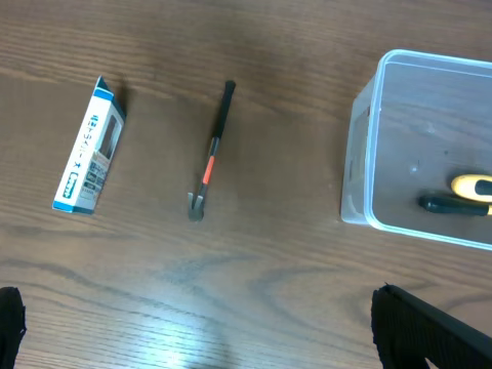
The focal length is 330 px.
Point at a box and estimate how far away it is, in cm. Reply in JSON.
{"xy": [94, 148], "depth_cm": 34.7}
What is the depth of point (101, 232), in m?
0.407
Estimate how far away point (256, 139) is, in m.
0.423
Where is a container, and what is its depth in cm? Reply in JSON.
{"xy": [443, 112], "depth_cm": 42.3}
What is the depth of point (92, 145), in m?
0.345
